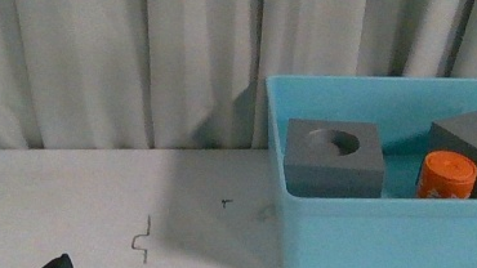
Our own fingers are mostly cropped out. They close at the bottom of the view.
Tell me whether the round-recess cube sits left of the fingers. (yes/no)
no
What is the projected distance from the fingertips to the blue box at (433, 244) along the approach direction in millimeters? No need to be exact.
238
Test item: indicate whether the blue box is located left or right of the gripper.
right
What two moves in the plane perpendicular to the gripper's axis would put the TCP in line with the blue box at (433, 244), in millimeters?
right by 156; down by 195
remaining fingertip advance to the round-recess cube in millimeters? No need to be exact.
307
